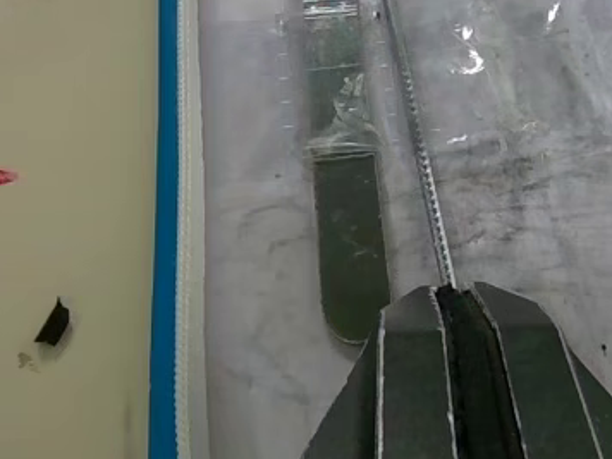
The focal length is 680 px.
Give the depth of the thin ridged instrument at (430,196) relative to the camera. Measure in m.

Approx. 0.113 m.

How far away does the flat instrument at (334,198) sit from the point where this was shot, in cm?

Approx. 11.5 cm.

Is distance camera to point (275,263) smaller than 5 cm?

No.

